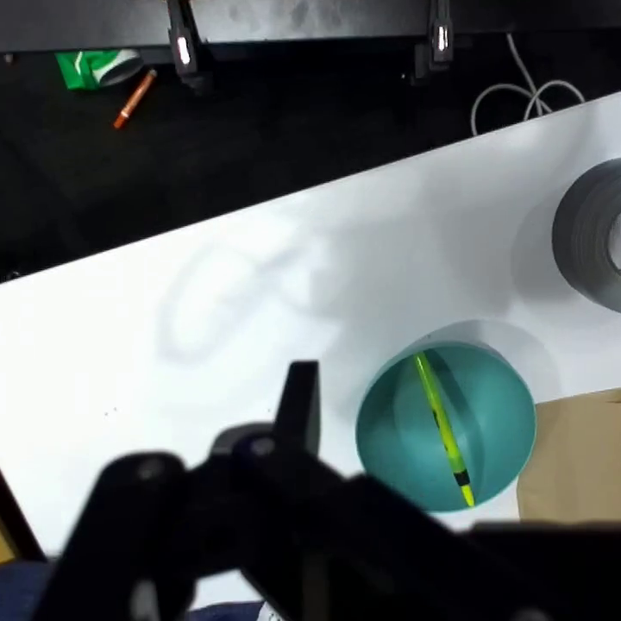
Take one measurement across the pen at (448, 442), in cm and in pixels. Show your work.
Actual size ≈ 16.1 cm
Edge pixels: (418, 353), (471, 506)
Size in the image = sqrt((471 - 418)^2 + (506 - 353)^2) = 162 px
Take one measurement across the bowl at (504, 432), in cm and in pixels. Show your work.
Actual size ≈ 16.9 cm
Edge pixels: (378, 377), (521, 470)
Size in the image = sqrt((521 - 378)^2 + (470 - 377)^2) = 171 px
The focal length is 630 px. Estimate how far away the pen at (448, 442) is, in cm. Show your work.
Distance from the camera = focal length * actual size / size in the image = 630 * 16.1 / 162 = 62.6 cm
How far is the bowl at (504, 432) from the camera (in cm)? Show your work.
Distance from the camera = focal length * actual size / size in the image = 630 * 16.9 / 171 = 62.3 cm
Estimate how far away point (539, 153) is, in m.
0.594
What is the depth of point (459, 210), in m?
0.601
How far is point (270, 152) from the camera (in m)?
1.262
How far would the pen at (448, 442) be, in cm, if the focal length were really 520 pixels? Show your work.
Distance from the camera = focal length * actual size / size in the image = 520 * 16.1 / 162 = 51.7 cm
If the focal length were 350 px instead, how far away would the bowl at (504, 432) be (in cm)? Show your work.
Distance from the camera = focal length * actual size / size in the image = 350 * 16.9 / 171 = 34.6 cm
